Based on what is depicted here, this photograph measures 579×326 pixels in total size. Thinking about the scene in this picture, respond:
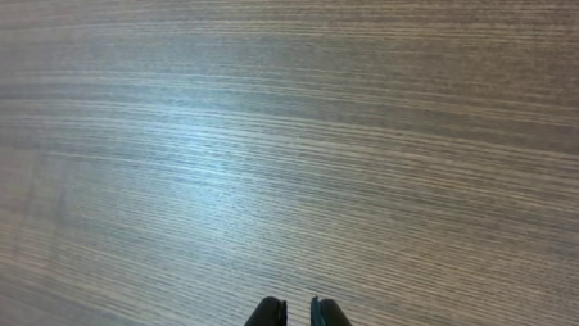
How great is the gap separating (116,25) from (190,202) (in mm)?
163

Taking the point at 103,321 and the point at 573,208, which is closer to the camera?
the point at 573,208

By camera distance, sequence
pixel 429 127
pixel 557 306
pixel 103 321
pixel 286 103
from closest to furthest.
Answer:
pixel 557 306, pixel 429 127, pixel 286 103, pixel 103 321

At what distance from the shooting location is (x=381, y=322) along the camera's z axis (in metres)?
0.22

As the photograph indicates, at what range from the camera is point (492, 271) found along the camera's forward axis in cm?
20.8

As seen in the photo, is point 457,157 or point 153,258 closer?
point 457,157

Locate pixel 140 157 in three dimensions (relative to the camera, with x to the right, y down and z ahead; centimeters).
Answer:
(-10.7, -0.4, 30.2)

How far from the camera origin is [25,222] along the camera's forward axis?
33.5 centimetres

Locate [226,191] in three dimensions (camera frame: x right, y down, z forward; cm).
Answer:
(-4.1, 1.9, 27.2)

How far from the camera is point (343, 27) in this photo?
260mm

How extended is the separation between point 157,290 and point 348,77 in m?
0.19

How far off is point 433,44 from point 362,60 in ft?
0.14

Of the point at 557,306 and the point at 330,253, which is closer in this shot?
the point at 557,306

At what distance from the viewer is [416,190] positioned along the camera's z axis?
0.749 ft

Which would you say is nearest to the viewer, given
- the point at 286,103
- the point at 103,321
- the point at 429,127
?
the point at 429,127

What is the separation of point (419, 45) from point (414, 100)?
3.3cm

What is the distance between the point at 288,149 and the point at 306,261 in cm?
6.9

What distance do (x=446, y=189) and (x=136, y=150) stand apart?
21.3 cm

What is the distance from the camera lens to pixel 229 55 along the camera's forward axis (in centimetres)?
28.9

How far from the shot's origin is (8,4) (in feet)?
1.28

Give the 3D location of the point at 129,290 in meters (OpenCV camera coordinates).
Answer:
(-0.110, 0.088, 0.287)

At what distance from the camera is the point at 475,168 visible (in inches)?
8.62

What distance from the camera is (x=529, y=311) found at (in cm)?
19.9
